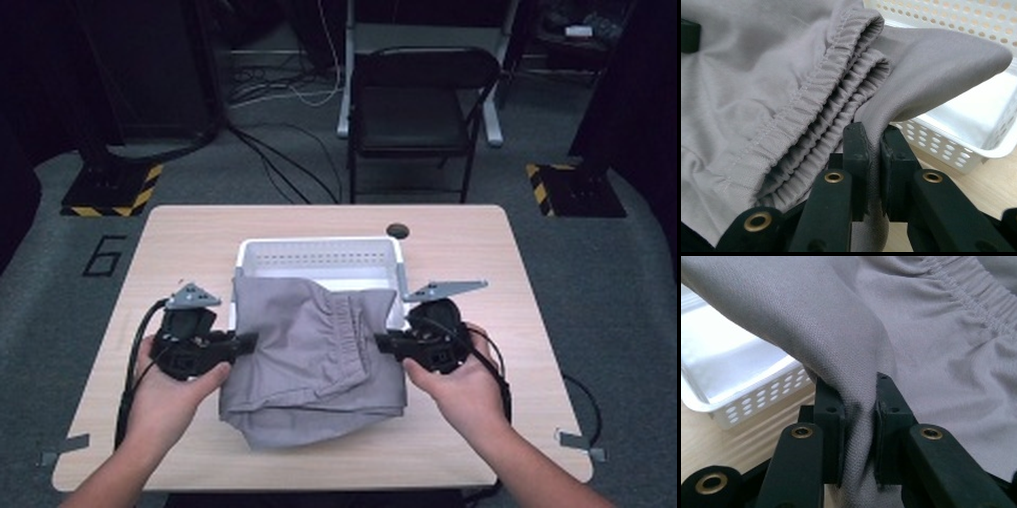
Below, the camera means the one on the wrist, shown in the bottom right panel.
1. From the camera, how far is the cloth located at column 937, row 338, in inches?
6.8in
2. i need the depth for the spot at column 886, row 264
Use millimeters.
175mm
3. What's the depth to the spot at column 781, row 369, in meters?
0.225m
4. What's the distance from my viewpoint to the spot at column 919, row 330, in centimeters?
17.2cm
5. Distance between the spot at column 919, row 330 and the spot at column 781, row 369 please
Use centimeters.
12.0cm
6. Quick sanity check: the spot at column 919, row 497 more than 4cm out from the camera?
yes
